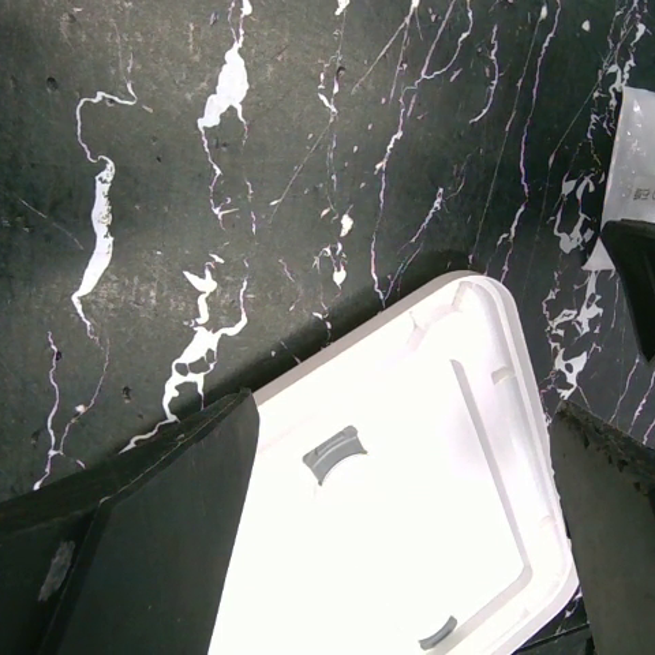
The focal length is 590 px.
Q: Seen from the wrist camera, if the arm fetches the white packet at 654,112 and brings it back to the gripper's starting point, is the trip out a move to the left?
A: No
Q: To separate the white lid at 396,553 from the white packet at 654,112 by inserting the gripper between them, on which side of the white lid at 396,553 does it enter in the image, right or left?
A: Right
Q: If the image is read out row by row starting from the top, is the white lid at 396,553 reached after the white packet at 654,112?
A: Yes
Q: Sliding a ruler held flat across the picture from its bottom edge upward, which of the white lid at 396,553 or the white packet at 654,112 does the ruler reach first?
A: The white lid
